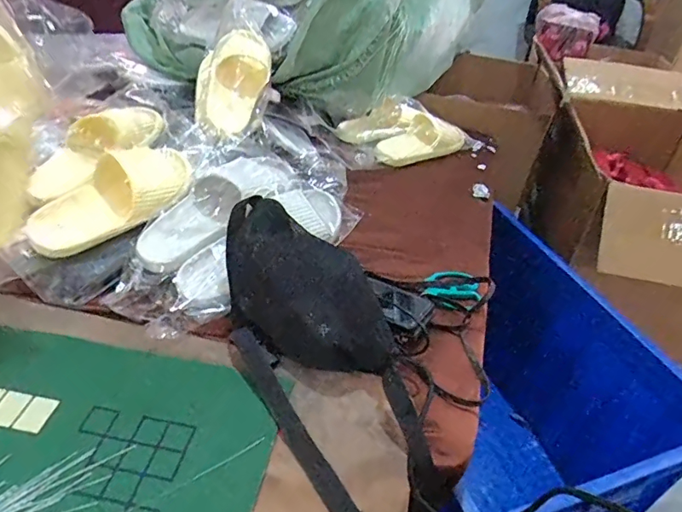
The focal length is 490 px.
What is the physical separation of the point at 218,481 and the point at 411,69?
0.980 metres

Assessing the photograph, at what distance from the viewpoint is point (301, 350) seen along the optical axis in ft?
1.926

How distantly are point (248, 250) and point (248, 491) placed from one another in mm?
275

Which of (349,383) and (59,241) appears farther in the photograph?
(59,241)

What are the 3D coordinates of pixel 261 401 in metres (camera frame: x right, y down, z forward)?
(-0.087, 0.159, 0.533)

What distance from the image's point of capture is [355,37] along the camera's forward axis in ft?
3.339

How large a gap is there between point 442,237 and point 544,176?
401mm

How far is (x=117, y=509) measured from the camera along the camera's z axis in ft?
1.455

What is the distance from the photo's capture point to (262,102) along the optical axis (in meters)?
0.880

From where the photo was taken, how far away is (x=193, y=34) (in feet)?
3.545

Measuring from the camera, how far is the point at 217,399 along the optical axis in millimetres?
530

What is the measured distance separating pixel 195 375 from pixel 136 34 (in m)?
1.037

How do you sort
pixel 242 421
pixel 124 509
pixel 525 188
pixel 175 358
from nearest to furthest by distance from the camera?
pixel 124 509 < pixel 242 421 < pixel 175 358 < pixel 525 188

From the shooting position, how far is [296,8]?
98.7 cm

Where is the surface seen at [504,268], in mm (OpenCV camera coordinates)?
(337, 25, 1004)

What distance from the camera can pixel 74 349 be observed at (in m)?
0.573

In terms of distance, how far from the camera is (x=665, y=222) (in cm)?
116.8

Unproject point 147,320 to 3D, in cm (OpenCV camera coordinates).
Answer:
(-24.5, 8.2, 61.8)

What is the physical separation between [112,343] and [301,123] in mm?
665

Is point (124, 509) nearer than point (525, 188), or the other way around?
point (124, 509)

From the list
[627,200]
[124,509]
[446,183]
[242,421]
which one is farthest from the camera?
[627,200]

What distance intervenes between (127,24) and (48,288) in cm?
92.9

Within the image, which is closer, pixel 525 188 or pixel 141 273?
pixel 141 273
